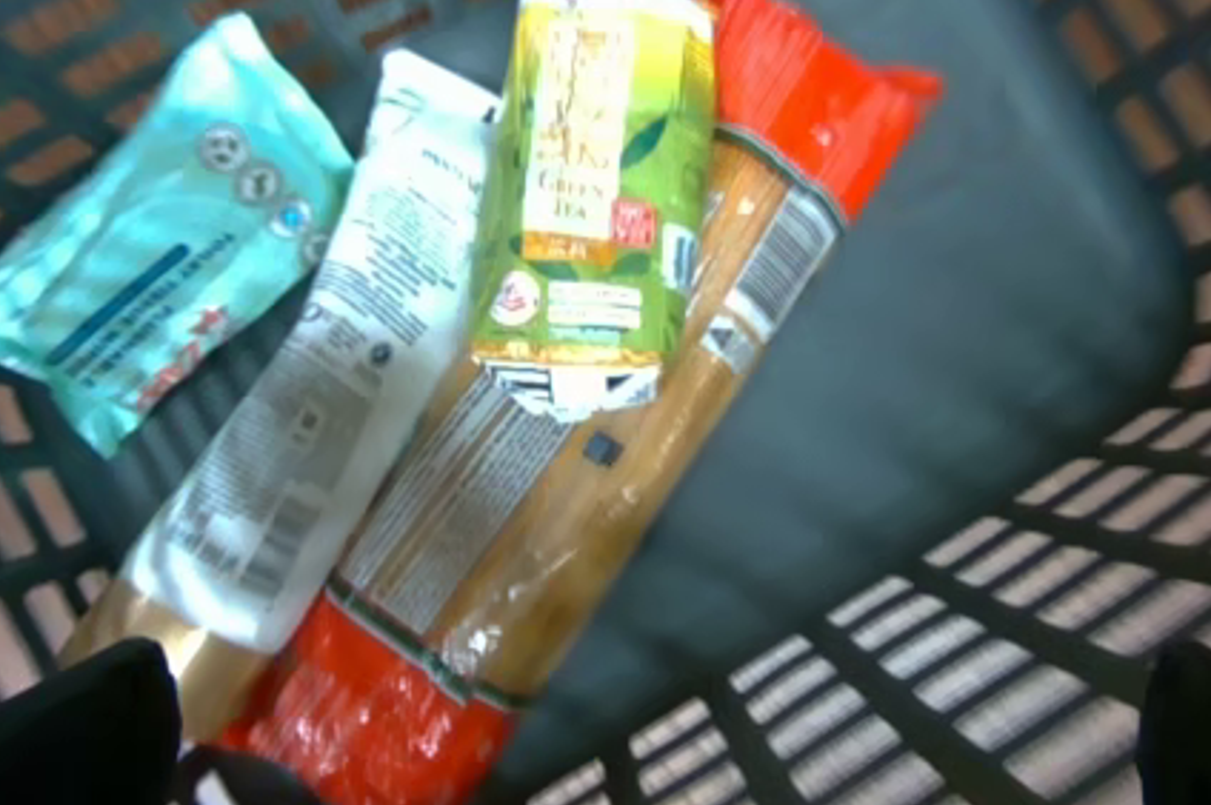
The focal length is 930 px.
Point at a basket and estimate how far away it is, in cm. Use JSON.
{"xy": [1158, 372], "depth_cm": 31.0}
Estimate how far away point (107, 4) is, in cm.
22.7
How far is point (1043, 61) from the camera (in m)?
0.32
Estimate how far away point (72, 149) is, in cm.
26.5
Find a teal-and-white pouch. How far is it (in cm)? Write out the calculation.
Pixel: (187, 235)
Edges: (63, 195), (208, 353)
Apparent span = √((208 − 63)² + (353 − 195)²) = 214 px
Physical span ≈ 5.9 cm
Distance = focal length × physical span ÷ apparent span = 930 × 5.9 ÷ 214 = 25.6 cm
